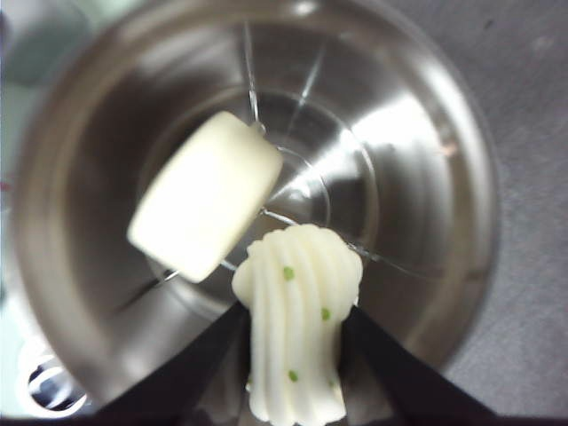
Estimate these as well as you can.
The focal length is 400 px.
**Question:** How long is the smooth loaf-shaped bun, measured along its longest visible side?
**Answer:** 6.2 centimetres

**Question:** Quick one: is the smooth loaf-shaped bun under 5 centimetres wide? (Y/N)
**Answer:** Y

